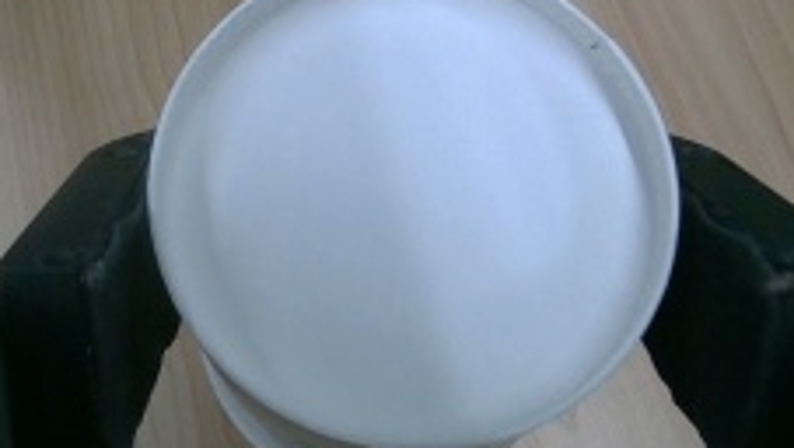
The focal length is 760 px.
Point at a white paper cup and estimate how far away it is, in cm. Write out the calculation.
Pixel: (414, 211)
Endpoints: (184, 313), (651, 105)
Size in the image = √((651 - 184)² + (313 - 105)²) = 511 px
Real size ≈ 5.4 cm
Depth = focal length · real size / size in the image = 760 · 5.4 / 511 = 8.0 cm
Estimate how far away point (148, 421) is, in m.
0.258
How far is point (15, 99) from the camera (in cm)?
30.5
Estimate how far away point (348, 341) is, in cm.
7.6
